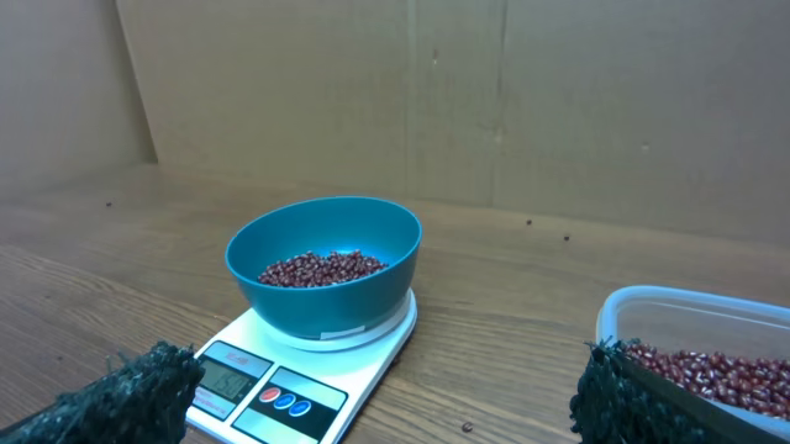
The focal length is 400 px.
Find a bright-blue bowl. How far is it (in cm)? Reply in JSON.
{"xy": [343, 223], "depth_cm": 42.9}
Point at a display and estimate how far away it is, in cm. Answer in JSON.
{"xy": [224, 381], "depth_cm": 31.7}
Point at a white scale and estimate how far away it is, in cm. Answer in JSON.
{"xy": [286, 386], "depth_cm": 30.6}
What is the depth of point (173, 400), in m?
0.085
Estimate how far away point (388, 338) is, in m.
0.345
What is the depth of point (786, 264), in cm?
45.4
